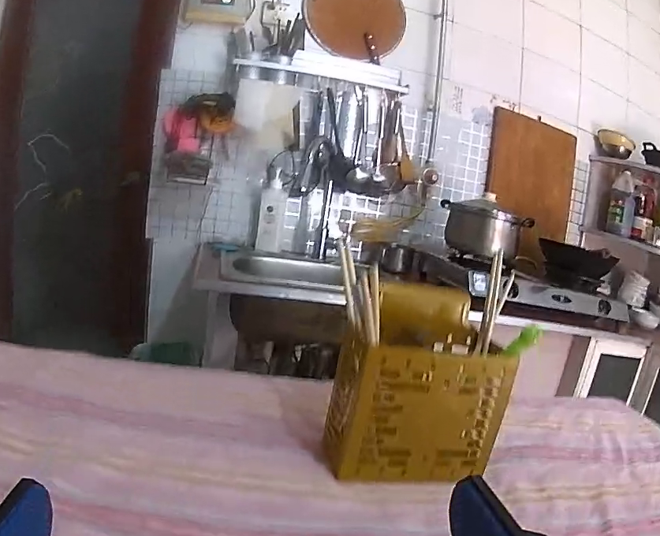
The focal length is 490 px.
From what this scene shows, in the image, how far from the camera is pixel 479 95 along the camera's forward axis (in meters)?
1.77

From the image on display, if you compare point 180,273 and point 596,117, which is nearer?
point 180,273

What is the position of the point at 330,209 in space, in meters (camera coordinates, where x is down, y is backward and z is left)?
(-0.198, -1.635, -0.003)

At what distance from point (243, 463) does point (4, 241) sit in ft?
5.16

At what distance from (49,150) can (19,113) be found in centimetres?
19.2

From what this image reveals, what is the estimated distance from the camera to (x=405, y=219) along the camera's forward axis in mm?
1752

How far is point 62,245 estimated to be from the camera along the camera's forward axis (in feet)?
5.09

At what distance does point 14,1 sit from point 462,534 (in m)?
1.99

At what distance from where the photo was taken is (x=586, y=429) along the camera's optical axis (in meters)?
0.57

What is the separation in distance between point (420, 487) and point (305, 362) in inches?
39.24

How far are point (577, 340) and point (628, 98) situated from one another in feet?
4.49

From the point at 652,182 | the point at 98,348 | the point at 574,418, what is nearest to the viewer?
the point at 574,418

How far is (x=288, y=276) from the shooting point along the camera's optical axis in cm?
139.5

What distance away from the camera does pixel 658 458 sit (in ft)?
1.68

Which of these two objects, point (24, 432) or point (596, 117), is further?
point (596, 117)

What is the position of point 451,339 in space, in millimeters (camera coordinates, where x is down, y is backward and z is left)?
(69, -482, -124)

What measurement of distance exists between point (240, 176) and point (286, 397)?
1203 millimetres

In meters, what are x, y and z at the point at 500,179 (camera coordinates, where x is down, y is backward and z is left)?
(-0.362, -1.829, -0.675)

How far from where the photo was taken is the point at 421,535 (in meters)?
0.34

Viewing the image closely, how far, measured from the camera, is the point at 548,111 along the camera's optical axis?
1.86m

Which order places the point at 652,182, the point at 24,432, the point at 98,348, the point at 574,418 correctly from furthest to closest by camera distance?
the point at 652,182
the point at 98,348
the point at 574,418
the point at 24,432

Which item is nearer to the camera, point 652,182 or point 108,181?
point 108,181

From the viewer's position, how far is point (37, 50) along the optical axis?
1.40 meters
